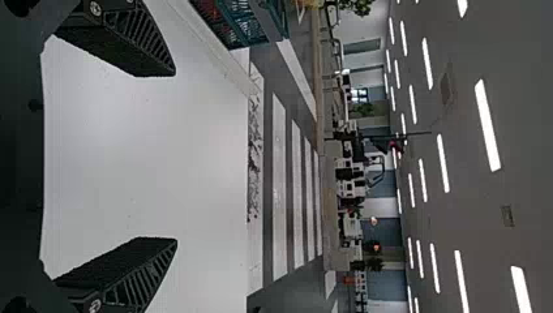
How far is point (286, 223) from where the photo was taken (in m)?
3.72

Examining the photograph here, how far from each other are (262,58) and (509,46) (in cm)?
279.0

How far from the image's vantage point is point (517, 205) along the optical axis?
3227 mm

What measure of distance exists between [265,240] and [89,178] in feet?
9.03

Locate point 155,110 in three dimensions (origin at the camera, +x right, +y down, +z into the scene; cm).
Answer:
(-19.4, -7.0, 43.7)

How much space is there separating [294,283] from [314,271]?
4.829 ft

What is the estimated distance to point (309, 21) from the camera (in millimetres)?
7101

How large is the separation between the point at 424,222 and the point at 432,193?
1.53 metres

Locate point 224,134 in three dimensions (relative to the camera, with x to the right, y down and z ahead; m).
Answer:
(-0.129, -0.047, 0.653)

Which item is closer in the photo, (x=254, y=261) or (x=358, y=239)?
(x=254, y=261)

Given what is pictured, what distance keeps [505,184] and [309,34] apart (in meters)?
5.21

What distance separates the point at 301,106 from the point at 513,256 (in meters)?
3.72

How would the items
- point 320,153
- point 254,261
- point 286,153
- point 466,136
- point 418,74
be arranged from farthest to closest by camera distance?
point 418,74, point 320,153, point 466,136, point 286,153, point 254,261

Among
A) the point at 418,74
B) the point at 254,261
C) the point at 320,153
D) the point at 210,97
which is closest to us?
the point at 210,97

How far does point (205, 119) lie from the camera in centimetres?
57.9

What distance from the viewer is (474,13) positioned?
4.01 metres

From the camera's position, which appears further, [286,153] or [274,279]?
[286,153]

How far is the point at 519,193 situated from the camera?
314.8cm

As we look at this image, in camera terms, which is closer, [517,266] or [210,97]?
[210,97]

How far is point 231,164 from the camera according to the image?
2.218 feet

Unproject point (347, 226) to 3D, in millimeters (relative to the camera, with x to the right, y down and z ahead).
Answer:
(2078, 2217, 8830)

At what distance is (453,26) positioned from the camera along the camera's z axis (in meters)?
4.84

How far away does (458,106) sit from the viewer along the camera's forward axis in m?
4.85
